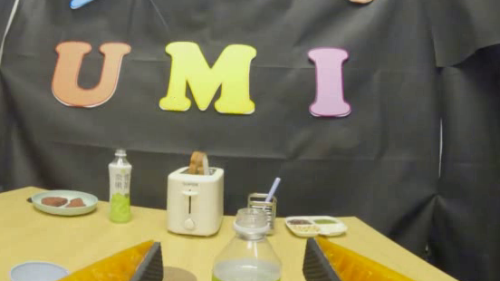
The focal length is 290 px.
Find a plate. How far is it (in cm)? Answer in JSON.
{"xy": [64, 207], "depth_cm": 66.7}
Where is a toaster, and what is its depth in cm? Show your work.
Location: (195, 200)
Opposite edges: (167, 201), (223, 201)
Apparent size = 223 - 167 = 56 px
Physical size ~ 13.1 cm
Depth = focal length * physical size / apparent size = 290 * 13.1 / 56 = 67.8 cm
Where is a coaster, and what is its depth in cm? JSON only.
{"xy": [177, 280], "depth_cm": 40.6}
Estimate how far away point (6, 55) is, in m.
0.958
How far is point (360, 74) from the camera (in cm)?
95.5
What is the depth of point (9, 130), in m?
0.941
